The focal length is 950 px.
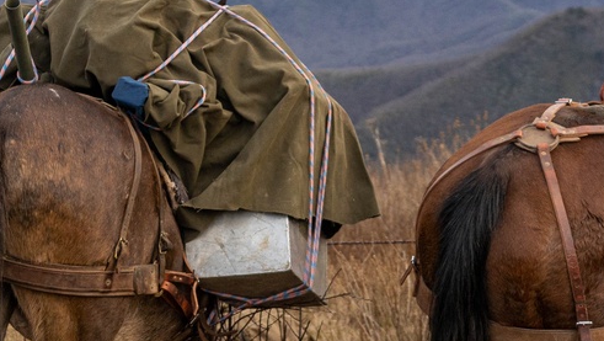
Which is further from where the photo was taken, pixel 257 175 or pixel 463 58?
pixel 463 58

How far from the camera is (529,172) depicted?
2.78 m

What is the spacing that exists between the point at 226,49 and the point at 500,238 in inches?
50.8

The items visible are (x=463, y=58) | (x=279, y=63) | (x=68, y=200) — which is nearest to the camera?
(x=68, y=200)

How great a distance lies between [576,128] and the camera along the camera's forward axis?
2.88 metres

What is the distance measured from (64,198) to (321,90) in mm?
1144

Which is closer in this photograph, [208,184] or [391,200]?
[208,184]

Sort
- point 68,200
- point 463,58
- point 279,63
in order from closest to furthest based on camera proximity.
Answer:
point 68,200 < point 279,63 < point 463,58

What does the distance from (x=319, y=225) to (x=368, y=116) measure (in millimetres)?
32552

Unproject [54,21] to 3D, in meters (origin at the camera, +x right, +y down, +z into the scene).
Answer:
(-0.86, -0.52, 3.39)

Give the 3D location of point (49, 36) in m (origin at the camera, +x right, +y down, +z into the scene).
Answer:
(-0.89, -0.47, 3.41)

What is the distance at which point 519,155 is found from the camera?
2.82 metres

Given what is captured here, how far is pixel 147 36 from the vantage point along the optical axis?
3230 mm

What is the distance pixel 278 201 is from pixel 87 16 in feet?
2.95

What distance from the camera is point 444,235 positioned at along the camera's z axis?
9.46 feet

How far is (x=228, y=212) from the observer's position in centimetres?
326

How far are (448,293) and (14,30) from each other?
157cm

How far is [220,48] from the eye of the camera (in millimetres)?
3479

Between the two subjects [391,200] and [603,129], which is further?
[391,200]

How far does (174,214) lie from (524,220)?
118 cm

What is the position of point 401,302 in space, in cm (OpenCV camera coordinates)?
(62, 82, 594)

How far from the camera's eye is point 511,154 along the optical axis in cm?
283

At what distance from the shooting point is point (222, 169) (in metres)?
3.36
